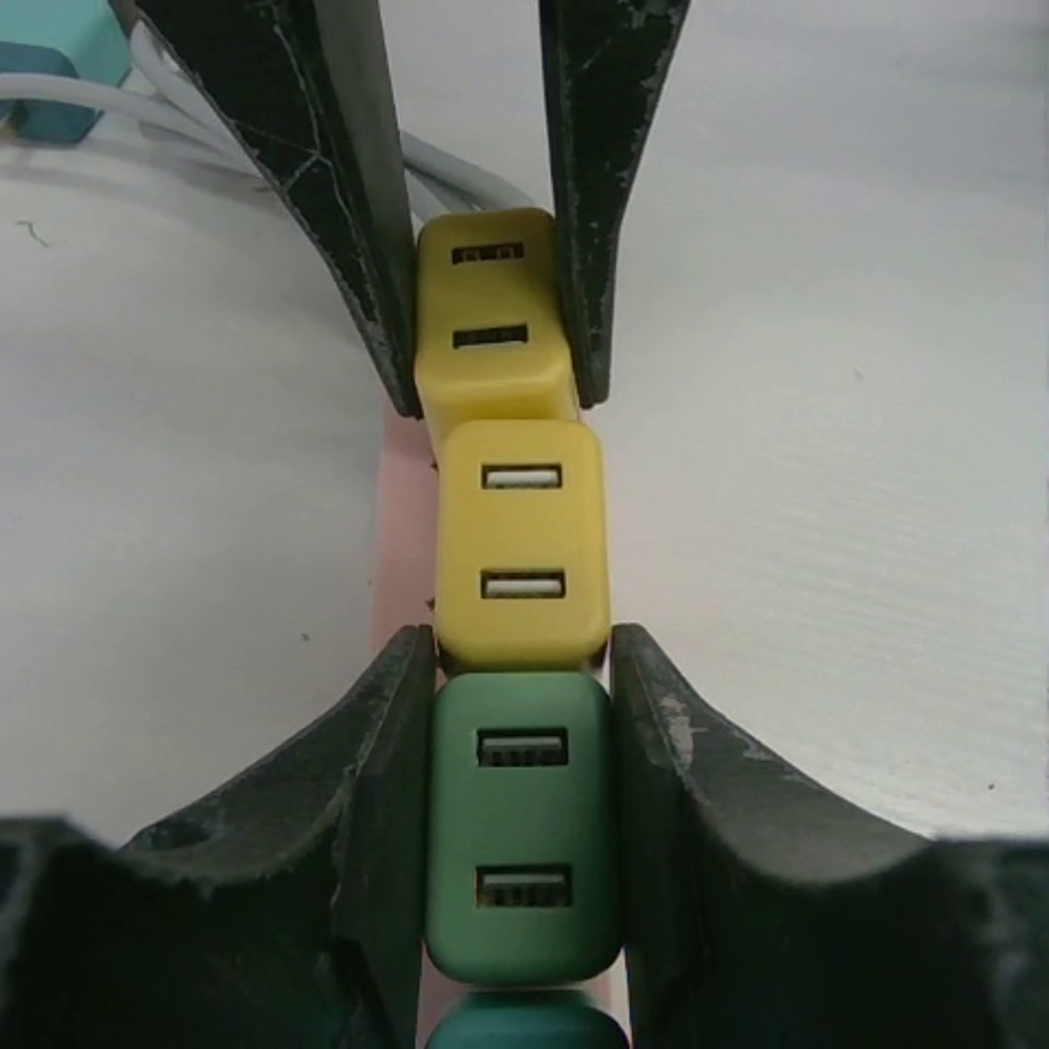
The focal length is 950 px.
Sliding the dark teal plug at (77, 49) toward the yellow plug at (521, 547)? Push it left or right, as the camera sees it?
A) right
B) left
A
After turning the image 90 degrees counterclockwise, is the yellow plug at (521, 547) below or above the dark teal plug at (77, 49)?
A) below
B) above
B
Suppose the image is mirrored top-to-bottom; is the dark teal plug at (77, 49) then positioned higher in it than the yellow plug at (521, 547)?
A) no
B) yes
A
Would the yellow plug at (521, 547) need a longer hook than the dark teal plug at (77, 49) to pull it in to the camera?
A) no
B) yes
A
